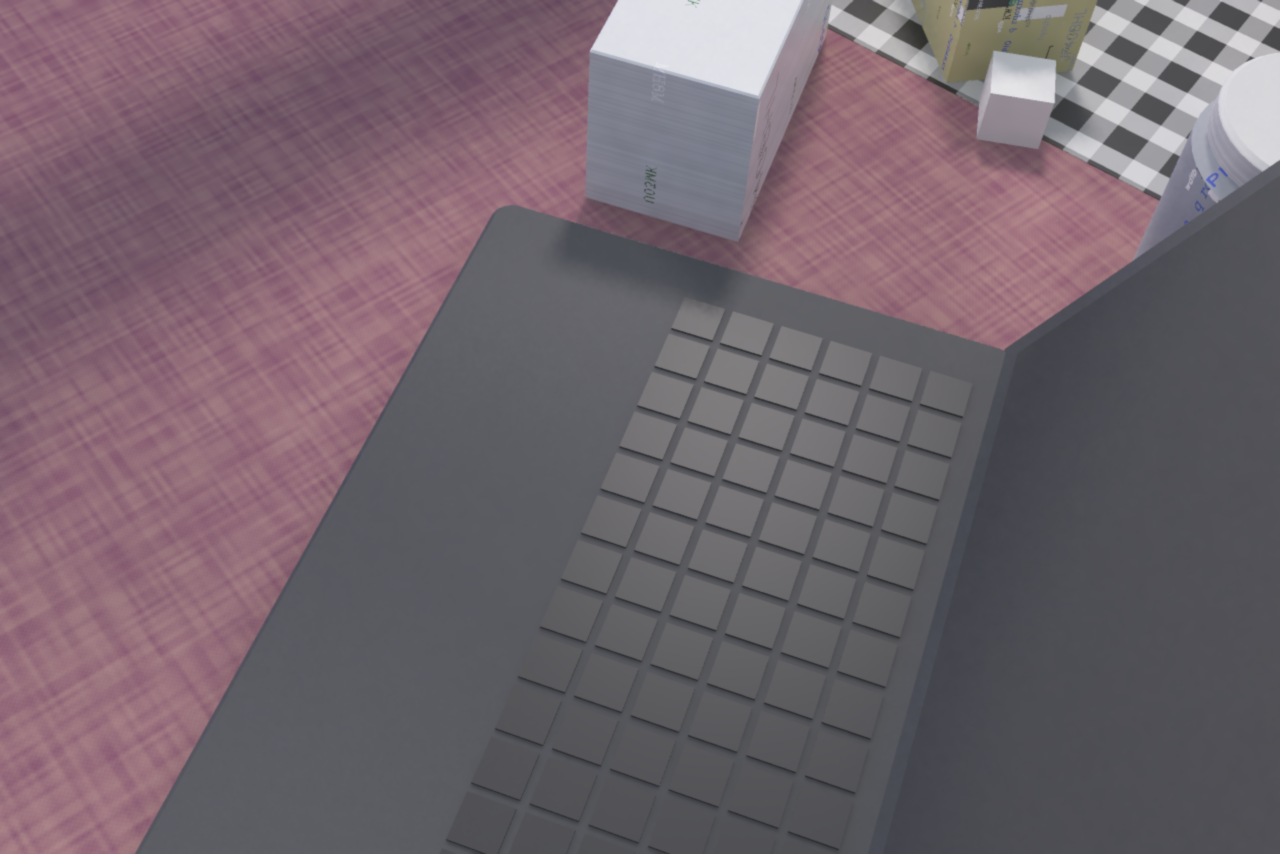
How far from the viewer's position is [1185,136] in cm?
67.7

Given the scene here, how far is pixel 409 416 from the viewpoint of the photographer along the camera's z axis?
559 millimetres

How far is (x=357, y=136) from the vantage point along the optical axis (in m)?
0.654

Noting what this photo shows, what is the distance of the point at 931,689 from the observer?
495 millimetres

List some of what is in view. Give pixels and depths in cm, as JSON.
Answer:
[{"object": "laptop", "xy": [783, 574], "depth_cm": 52.8}]

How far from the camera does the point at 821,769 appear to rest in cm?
48.9

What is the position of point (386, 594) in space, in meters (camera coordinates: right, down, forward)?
(-0.083, 0.055, 0.517)

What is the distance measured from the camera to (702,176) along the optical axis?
1.993 ft

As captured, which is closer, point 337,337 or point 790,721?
point 790,721

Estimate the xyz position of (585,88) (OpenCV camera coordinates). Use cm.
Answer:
(-2.3, -14.5, 67.7)

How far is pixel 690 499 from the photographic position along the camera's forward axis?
0.543m

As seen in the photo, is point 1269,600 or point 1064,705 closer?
point 1269,600

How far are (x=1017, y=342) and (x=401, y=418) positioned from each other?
227 millimetres

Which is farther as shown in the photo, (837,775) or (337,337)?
(337,337)

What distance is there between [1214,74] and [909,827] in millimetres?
404

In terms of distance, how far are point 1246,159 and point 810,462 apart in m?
0.176

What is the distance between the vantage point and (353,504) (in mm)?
537

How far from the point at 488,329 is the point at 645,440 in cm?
7.5
